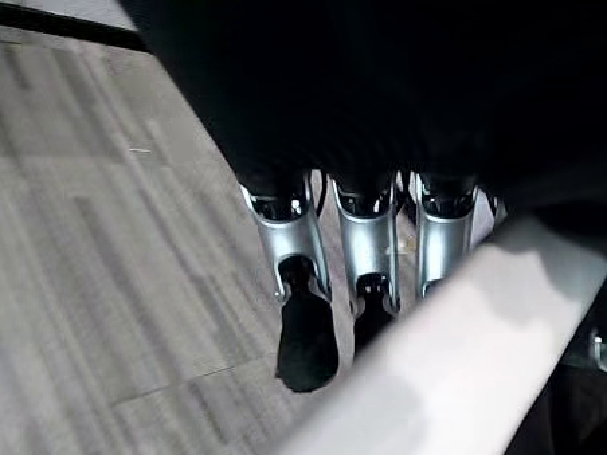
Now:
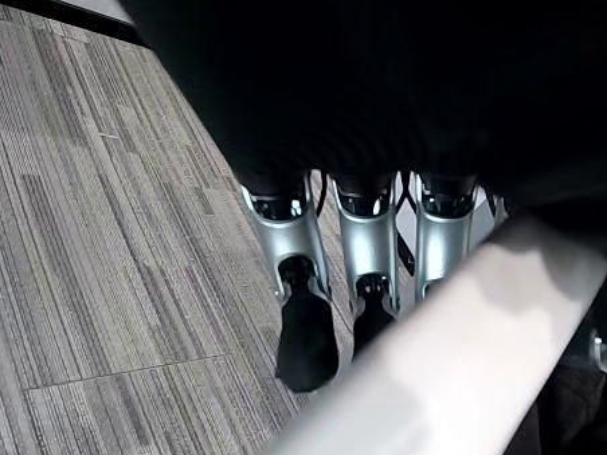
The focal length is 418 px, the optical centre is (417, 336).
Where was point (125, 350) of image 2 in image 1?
[192, 357]
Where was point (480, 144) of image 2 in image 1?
on the gripper
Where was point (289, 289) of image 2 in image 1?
on the gripper
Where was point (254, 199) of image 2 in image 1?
on the gripper
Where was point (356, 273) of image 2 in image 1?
on the gripper
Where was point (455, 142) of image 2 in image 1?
on the gripper
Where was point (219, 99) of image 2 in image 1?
on the gripper
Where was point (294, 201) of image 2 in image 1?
on the gripper
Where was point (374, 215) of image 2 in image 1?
on the gripper
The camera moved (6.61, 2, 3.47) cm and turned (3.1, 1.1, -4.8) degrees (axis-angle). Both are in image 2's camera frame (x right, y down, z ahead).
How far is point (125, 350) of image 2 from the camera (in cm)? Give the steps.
Same point in image 1: (192, 357)
Lens distortion: small
With the camera's turn undone = (192, 357) rotated by (-3.1, -1.1, 4.8) degrees = (179, 361)
Disparity in x = 179 - 125 = 54 px
Pixels from centre = 179 - 417 = -238 px
Depth = (focal length * move right - pixels from centre * move ahead) / disparity = (418 * 6.61 - (-238) * 3.47) / 54 = (2762.98 - (-825.86)) / 54 = 3588.84 / 54 = 66.5 cm
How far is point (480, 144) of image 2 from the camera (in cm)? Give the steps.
Same point in image 1: it moves with the camera, so can't triangulate
Estimated depth: about 6.0 cm
